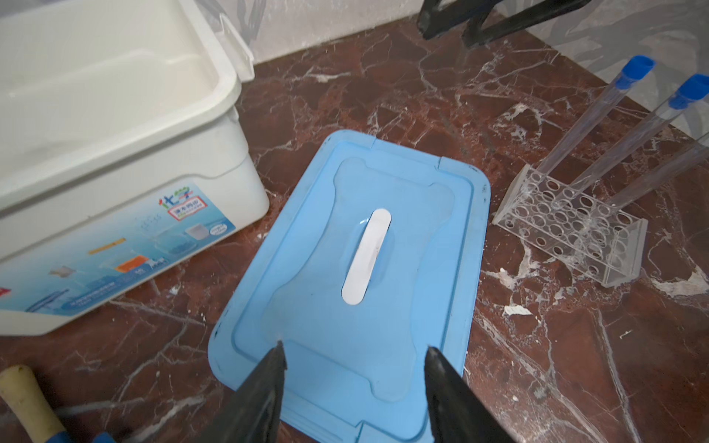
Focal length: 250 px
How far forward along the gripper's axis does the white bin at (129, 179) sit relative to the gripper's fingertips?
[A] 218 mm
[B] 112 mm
[B]
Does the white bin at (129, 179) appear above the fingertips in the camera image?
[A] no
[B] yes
[B]
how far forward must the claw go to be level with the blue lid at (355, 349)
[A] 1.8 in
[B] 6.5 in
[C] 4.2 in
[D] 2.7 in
[C]
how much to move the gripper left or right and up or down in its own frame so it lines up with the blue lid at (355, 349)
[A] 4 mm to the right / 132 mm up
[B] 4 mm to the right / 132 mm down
[B]
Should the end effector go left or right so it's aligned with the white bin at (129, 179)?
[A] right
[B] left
[B]
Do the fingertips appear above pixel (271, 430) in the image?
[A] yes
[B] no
[A]
